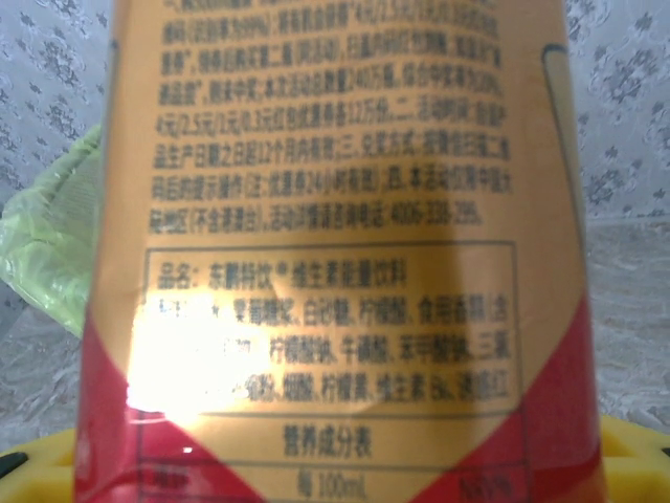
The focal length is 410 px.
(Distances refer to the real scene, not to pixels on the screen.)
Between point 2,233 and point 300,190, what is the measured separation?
239 mm

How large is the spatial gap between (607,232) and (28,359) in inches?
30.44

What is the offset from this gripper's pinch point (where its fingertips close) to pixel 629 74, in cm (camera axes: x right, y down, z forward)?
(26.8, -19.8, 27.8)

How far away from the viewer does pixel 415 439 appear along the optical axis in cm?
5.1

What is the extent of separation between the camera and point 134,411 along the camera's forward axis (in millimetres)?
53

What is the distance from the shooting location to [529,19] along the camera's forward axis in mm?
63

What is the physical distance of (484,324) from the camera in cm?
5.4

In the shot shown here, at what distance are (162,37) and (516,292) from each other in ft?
0.208

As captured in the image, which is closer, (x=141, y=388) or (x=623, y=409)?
(x=141, y=388)

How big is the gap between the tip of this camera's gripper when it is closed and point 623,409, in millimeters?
353

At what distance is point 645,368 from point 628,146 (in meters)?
0.225

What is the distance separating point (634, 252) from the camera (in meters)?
0.432

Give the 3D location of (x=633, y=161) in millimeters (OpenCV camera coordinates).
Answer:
(318, -96, 432)

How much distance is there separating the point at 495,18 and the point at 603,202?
0.506m

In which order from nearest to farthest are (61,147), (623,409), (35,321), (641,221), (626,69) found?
(623,409) < (626,69) < (641,221) < (61,147) < (35,321)

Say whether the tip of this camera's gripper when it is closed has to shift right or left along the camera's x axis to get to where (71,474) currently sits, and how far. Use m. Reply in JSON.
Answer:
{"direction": "left", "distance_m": 0.039}

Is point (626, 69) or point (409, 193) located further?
point (626, 69)

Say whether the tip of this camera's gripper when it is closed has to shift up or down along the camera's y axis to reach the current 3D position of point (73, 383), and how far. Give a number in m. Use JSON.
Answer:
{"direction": "down", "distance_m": 0.133}

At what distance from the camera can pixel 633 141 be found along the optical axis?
0.417 m

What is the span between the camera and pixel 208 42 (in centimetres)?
6.0

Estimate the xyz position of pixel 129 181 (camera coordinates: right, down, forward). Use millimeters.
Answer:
(-30, -10, 59)

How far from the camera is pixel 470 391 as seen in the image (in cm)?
5.2

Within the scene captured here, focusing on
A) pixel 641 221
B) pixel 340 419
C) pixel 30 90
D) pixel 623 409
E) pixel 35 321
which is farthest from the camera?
pixel 35 321

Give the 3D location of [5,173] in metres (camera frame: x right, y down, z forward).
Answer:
(-0.501, -0.119, 0.613)

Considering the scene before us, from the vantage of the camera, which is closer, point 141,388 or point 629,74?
point 141,388

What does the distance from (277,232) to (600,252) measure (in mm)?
488

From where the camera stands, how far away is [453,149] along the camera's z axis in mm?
57
